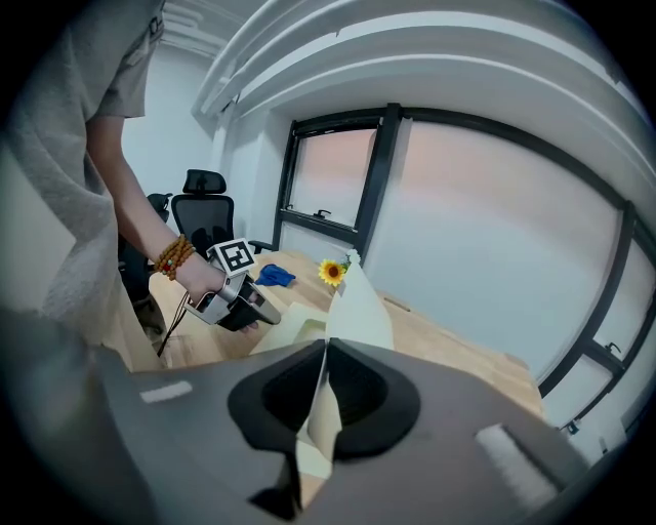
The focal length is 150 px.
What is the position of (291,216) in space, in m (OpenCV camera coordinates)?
(-0.344, -0.419, 1.337)

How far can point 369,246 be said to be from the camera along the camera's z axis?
1.019 m

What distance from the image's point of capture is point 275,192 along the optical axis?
131.3 cm

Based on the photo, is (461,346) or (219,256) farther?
(461,346)

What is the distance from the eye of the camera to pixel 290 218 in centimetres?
134.7

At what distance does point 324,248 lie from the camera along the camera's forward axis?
48.32 inches

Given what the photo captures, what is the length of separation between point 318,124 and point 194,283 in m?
1.382

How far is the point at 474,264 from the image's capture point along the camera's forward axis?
2.149 feet

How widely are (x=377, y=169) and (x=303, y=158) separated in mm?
753

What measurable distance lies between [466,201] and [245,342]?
110.0 cm

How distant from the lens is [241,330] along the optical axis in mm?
290

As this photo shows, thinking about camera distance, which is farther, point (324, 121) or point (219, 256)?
point (324, 121)

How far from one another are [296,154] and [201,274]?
1424mm

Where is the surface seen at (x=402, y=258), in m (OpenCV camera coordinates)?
(0.451, -0.027, 0.907)

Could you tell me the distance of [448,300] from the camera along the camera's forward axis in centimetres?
76.5

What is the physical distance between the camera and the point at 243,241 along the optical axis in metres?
0.277

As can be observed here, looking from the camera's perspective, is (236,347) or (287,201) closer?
(236,347)

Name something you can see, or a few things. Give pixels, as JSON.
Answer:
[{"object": "lid", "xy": [359, 309]}]
